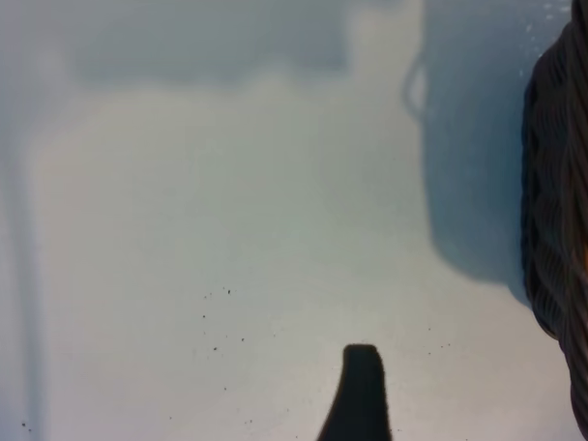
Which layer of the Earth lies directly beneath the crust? The mantle
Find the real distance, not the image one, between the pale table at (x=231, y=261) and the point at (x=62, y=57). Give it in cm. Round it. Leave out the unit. 14
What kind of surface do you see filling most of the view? A pale, glossy tabletop with dark specks
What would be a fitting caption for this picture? Dark woven basket at the edge of a table
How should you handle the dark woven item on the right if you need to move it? Grip its rim gently and keep it level so that nothing inside spills out.
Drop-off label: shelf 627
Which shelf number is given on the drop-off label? The label gives shelf 627.
